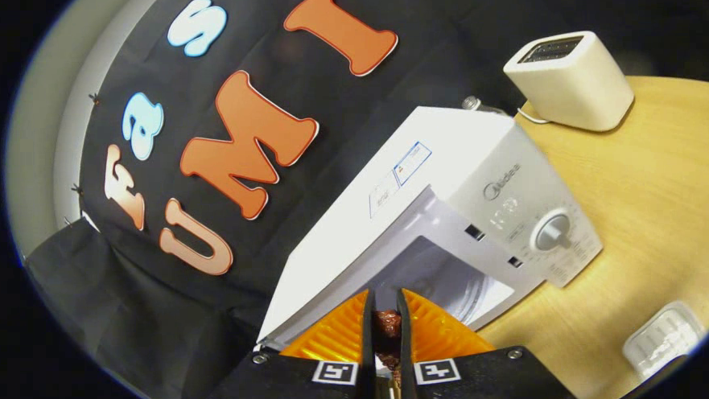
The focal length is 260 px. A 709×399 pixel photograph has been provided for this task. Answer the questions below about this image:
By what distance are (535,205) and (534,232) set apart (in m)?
0.03

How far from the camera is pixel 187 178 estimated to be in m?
0.67

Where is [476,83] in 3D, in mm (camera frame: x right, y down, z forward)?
(317, -344, 553)

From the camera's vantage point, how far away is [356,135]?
62.1 cm

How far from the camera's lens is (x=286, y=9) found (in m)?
0.48

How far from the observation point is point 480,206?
6.34 inches

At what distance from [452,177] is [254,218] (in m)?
0.68

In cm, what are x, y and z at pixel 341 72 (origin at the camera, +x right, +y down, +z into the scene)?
(-3.8, -34.9, 55.7)

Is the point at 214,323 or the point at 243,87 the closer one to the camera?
the point at 243,87

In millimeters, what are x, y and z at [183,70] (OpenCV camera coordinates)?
(-518, -403, 535)

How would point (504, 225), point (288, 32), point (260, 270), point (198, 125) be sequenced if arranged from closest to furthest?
1. point (504, 225)
2. point (288, 32)
3. point (198, 125)
4. point (260, 270)

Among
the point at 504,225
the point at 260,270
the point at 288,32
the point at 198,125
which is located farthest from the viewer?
the point at 260,270

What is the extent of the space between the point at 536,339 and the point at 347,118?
63.5 cm

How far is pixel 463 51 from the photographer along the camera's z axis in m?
0.52

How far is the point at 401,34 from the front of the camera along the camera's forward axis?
509 millimetres

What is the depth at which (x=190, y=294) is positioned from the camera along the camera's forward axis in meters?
0.93

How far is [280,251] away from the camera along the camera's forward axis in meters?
0.78

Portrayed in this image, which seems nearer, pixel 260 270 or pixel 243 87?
pixel 243 87

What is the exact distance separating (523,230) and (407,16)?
63.8cm

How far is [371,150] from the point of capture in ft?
2.09

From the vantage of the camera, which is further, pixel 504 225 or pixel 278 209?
pixel 278 209

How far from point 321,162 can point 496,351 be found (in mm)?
623

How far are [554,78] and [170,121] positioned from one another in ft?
3.07
